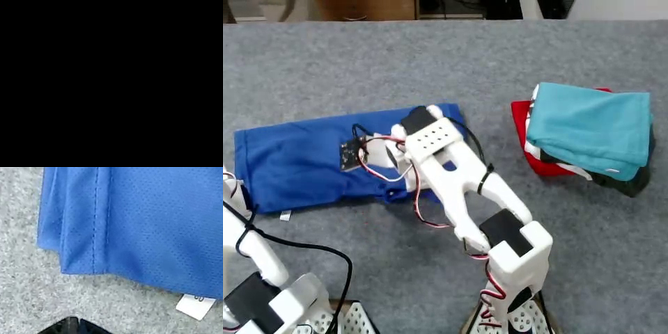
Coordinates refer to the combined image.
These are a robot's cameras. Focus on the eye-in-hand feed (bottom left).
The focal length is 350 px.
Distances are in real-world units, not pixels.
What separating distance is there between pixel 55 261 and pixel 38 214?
2.2cm

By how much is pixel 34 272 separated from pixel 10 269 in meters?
0.011

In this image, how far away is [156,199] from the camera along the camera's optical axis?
5.63 inches

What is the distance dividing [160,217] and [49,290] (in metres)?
0.060

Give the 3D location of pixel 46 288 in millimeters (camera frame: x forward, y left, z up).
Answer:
(161, 30, -17)

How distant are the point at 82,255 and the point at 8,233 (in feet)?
0.124

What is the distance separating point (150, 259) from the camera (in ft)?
0.486

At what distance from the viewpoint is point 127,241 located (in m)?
0.146

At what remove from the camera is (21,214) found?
0.154 meters

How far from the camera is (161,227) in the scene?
14.5 centimetres

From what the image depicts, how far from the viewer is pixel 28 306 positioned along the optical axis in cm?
16.3

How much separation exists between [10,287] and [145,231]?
67 millimetres

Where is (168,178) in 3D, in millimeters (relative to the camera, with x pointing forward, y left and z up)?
(142, -22, 28)

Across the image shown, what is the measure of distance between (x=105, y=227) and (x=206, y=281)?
48mm

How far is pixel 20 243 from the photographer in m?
0.157

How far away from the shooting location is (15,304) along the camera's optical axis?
16.3 centimetres

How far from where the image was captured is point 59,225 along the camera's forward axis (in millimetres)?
146

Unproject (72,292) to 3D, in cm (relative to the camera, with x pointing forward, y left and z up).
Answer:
(16.1, 1.8, -1.9)
